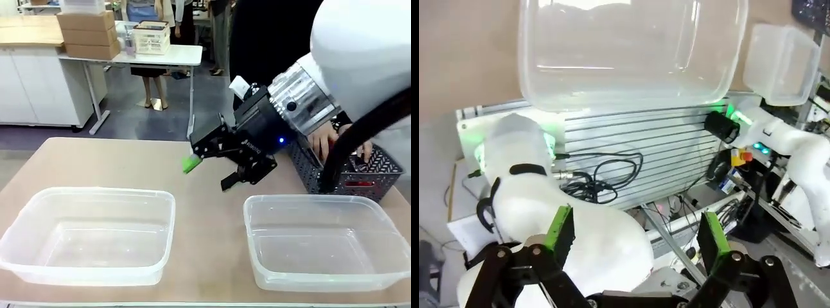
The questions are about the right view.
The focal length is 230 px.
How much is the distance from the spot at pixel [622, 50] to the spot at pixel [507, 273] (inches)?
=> 13.9in
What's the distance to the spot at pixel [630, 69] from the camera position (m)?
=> 0.380m
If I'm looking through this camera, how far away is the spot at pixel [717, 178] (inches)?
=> 39.1in
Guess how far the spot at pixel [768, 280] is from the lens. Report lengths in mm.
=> 75mm
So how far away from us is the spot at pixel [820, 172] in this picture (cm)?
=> 55.0cm
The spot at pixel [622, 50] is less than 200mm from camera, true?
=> No
